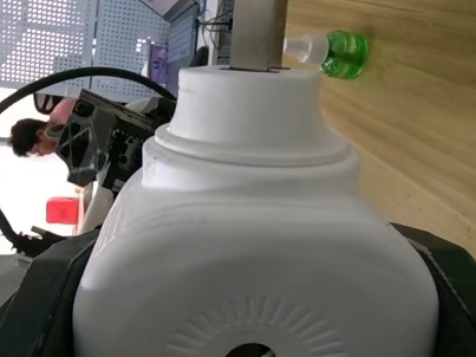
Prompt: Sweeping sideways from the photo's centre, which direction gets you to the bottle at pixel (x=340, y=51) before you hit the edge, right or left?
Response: right

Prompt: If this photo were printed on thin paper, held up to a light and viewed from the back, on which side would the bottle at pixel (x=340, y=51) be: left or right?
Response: left

